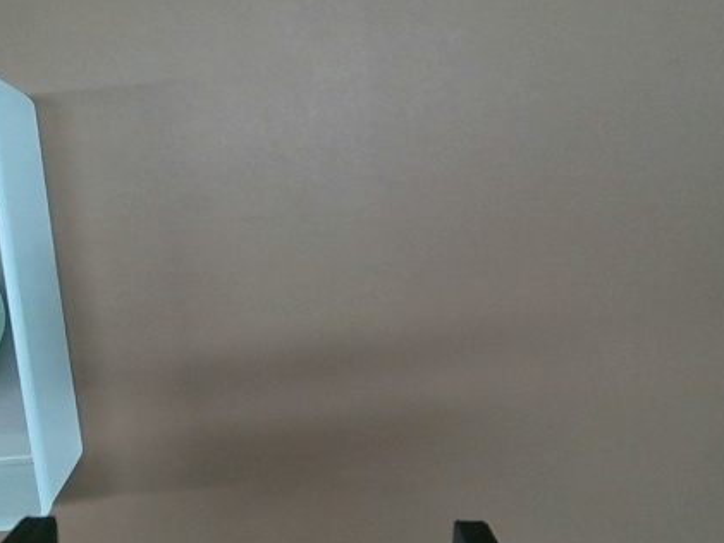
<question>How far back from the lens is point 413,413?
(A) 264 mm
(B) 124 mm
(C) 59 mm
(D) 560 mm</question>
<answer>(D)</answer>
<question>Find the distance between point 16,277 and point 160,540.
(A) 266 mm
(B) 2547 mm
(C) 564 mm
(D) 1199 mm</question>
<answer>(A)</answer>
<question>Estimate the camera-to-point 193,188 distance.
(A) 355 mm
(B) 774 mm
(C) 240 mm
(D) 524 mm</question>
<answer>(D)</answer>
